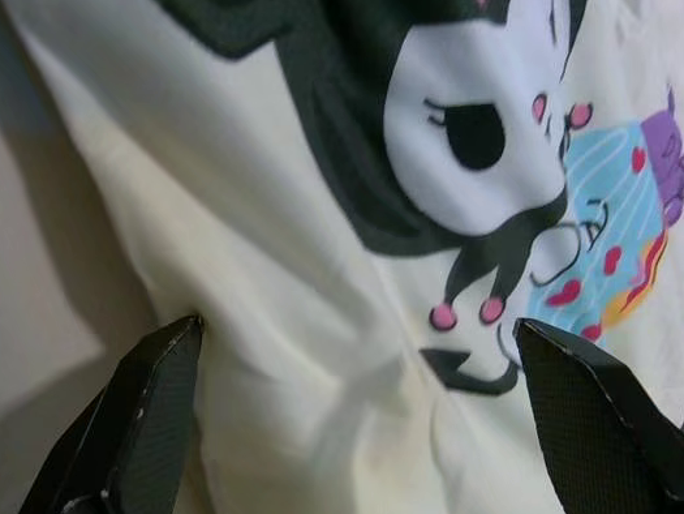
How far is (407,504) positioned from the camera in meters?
0.161

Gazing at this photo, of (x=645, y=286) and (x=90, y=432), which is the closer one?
(x=90, y=432)

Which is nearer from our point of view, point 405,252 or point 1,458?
point 1,458

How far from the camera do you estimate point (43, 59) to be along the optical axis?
97 millimetres

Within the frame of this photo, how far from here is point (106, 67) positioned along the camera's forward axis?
9.6 centimetres

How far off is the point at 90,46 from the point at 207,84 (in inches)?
0.85

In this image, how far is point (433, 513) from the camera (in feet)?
0.558

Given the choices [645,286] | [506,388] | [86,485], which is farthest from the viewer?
[645,286]

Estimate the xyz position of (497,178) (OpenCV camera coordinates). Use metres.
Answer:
(0.049, -0.025, 0.173)

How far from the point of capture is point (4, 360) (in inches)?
4.65

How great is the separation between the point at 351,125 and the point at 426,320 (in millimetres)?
64

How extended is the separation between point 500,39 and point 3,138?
0.437 ft

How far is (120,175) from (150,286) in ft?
0.082

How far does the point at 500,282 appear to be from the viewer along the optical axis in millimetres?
187

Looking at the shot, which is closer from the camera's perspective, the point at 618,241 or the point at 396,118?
the point at 396,118

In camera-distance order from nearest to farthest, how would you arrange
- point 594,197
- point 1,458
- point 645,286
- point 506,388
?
1. point 1,458
2. point 506,388
3. point 594,197
4. point 645,286

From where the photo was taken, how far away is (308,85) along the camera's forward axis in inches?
4.99

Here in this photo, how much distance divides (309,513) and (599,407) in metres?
0.080

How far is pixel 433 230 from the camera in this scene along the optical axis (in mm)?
164

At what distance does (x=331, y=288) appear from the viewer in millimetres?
133

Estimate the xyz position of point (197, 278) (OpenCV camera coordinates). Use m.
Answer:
(-0.030, 0.005, 0.110)

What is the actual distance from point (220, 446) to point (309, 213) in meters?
0.059

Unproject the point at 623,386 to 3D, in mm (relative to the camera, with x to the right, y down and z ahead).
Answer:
(43, 20, 83)
